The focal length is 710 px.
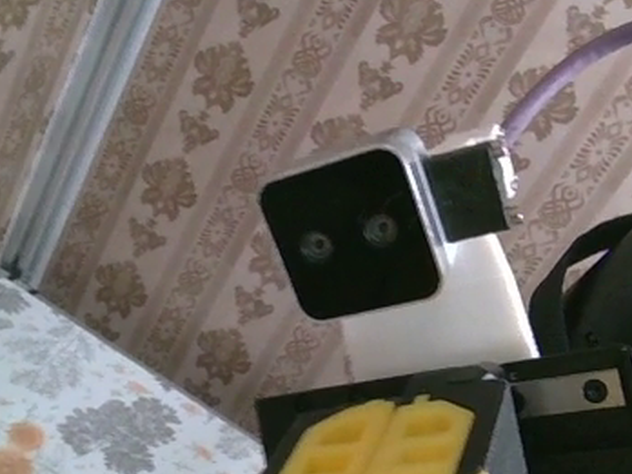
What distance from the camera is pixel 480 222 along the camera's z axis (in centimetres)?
18.0

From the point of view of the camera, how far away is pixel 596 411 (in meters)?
0.171

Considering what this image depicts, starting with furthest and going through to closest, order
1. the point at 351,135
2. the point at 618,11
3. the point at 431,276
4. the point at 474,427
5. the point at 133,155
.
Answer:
the point at 133,155
the point at 351,135
the point at 618,11
the point at 431,276
the point at 474,427

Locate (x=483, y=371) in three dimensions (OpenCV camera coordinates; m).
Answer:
(0.039, 0.031, 0.164)

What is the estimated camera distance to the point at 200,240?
773 mm

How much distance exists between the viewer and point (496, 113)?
0.673 meters

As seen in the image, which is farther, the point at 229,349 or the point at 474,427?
the point at 229,349

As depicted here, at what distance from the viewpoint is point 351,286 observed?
0.614 ft

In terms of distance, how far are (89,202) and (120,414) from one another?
0.260 m

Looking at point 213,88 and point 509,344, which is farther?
point 213,88

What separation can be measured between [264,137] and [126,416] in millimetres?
308

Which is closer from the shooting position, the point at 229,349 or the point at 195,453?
the point at 195,453

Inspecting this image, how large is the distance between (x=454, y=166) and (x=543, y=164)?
1.734ft

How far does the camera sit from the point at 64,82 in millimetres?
731

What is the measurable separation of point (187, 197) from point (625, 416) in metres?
0.640

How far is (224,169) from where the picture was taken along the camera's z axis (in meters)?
0.749

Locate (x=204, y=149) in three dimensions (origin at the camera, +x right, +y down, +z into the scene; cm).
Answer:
(-11.8, -9.1, 75.0)

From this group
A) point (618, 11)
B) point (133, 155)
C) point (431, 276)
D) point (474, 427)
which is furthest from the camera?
point (133, 155)

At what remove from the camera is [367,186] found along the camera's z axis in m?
0.176

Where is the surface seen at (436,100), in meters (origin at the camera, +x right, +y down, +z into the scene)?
(0.115, -0.130, 0.683)

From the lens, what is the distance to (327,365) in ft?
2.523

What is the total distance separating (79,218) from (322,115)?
1.010 ft

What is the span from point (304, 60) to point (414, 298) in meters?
0.555
